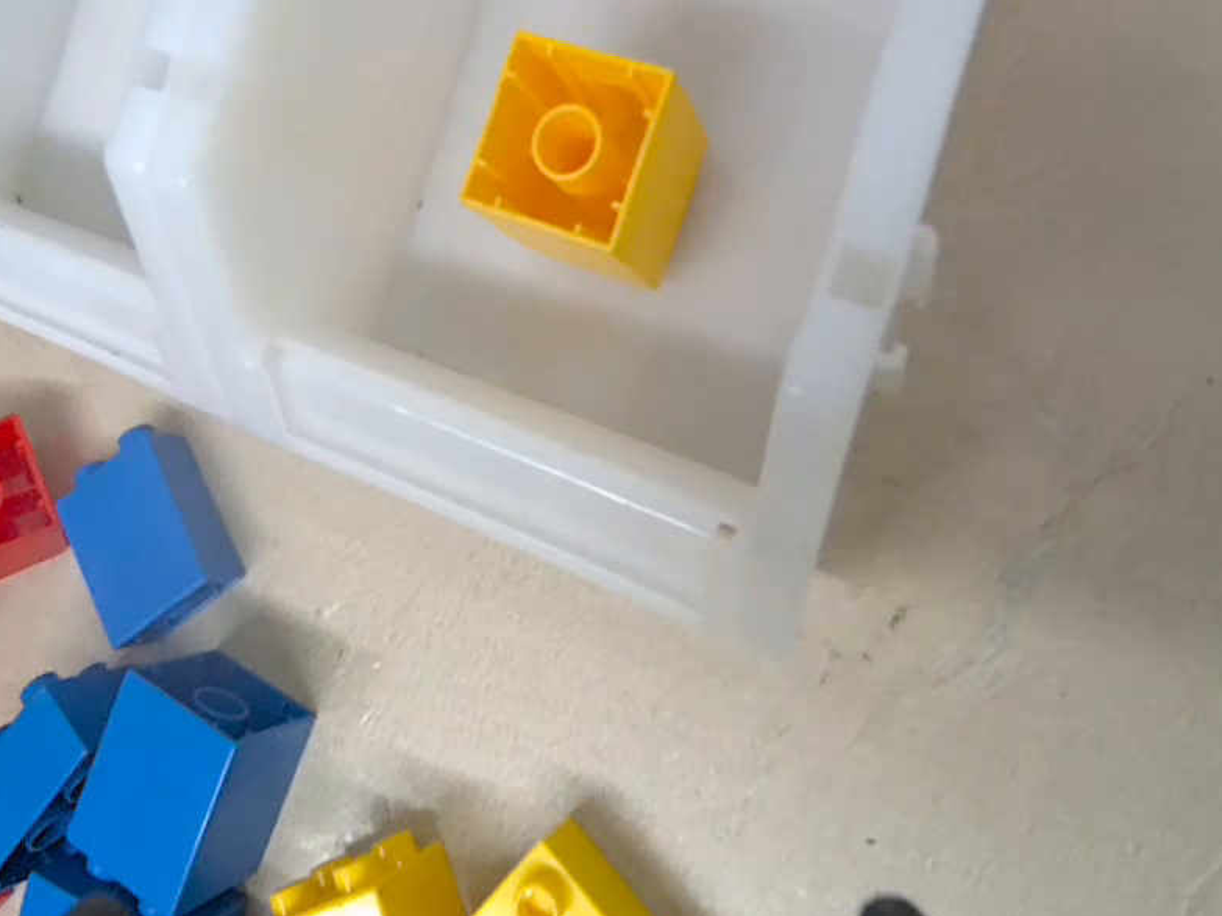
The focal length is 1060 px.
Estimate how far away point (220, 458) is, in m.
0.265
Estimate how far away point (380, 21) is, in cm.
20.9
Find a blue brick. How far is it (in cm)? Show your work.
Pixel: (158, 559)
Edges: (111, 457), (183, 618)
Size in pixels = sqrt((183 - 111)**2 + (618 - 457)**2) = 176 px
Actual size ~ 4.1 cm
Distance from the camera = focal length * actual size / size in pixels = 1060 * 4.1 / 176 = 24.7 cm
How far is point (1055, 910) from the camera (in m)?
0.189
